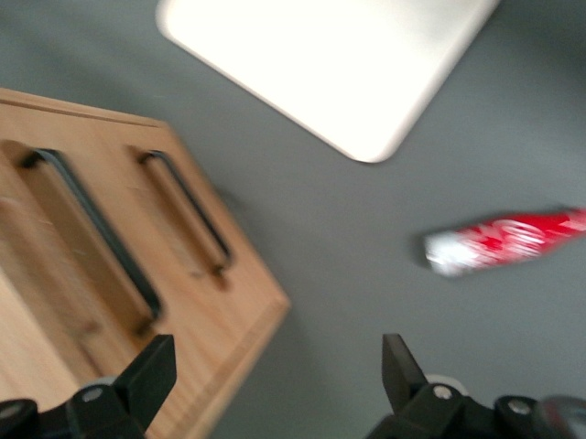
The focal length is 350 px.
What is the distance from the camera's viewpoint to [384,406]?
21.10 inches

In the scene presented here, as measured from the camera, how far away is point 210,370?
12.84 inches

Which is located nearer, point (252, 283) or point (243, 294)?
point (243, 294)

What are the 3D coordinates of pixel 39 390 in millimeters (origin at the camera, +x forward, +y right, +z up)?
(226, -167, -111)

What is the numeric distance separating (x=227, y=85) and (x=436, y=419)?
49.9 centimetres

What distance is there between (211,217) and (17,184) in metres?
0.24

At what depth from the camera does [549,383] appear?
1.557 feet

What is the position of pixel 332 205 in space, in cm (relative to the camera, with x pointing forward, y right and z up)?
(49.9, 5.0, 2.1)

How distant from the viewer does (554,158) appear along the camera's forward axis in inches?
16.79

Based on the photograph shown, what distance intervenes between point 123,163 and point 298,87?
247 mm

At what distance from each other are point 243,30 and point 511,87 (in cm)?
35.3

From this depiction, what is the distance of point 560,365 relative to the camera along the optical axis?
18.40 inches

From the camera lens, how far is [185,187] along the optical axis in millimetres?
413

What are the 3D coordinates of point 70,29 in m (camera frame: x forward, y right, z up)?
(0.539, -0.351, 0.295)

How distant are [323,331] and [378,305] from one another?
0.09 m

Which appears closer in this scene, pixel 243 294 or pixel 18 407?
pixel 18 407

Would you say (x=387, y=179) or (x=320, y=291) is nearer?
(x=387, y=179)

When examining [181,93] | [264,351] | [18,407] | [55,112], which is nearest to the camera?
[18,407]

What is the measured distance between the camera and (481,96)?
433mm

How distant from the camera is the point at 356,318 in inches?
20.51

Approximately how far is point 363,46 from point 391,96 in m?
0.07

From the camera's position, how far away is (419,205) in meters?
0.47

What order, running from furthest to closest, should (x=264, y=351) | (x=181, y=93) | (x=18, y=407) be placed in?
(x=264, y=351), (x=181, y=93), (x=18, y=407)
